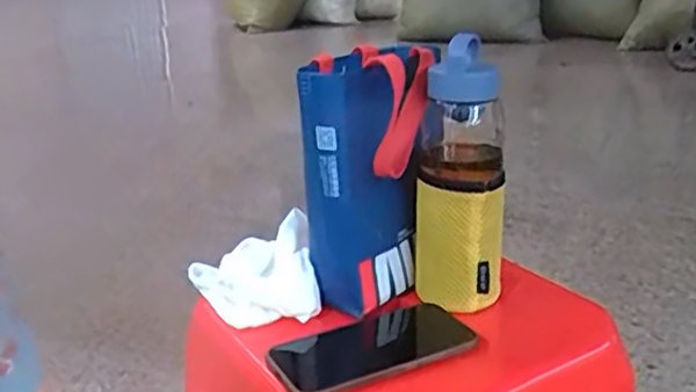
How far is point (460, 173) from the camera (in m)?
0.591
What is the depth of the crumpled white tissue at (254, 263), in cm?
65.8
